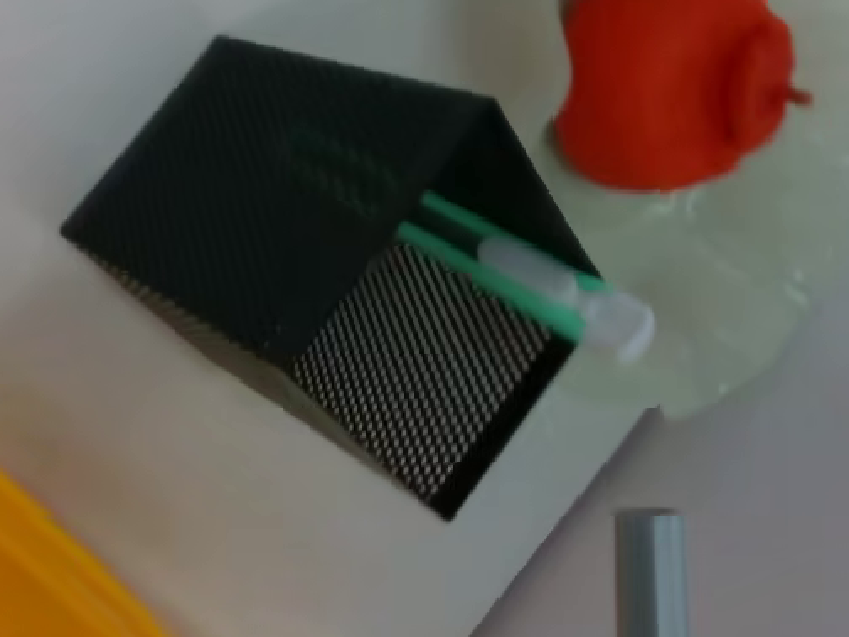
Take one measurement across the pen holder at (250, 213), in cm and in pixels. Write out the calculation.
Real span ~ 12.8 cm
Edge pixels: (169, 98), (554, 374)
Span in pixels = sqrt((554 - 169)**2 + (374 - 98)**2) = 474 px
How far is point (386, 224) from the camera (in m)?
0.207
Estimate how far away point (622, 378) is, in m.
0.397
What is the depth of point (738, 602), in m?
0.417
